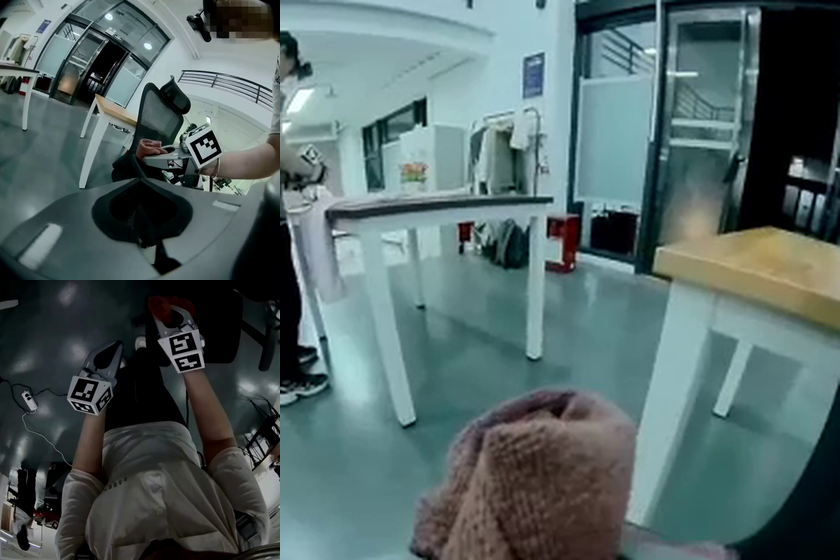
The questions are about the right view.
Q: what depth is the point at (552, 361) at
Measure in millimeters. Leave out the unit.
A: 1563
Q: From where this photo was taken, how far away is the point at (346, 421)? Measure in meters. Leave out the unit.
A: 1.041
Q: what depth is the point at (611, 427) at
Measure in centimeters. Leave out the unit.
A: 8.2
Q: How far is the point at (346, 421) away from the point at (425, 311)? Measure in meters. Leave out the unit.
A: 1.120
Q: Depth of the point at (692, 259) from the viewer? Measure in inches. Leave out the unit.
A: 12.4
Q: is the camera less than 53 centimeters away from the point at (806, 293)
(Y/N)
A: Y.
